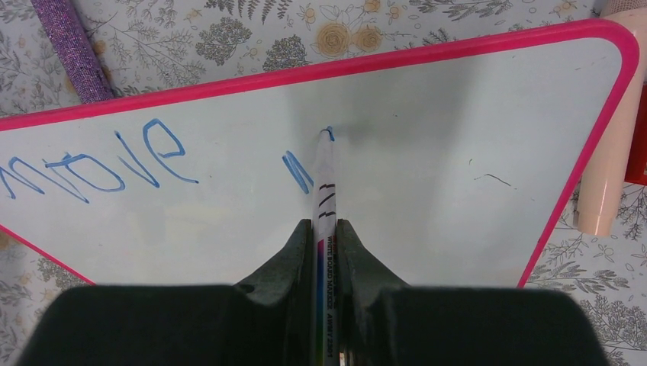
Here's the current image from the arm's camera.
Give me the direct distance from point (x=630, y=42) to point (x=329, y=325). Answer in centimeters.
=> 15.7
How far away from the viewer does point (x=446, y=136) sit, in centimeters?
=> 16.9
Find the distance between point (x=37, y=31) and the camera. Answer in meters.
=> 0.460
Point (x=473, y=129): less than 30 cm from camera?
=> Yes.
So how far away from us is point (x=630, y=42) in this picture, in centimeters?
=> 12.8
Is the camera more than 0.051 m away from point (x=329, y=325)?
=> Yes.
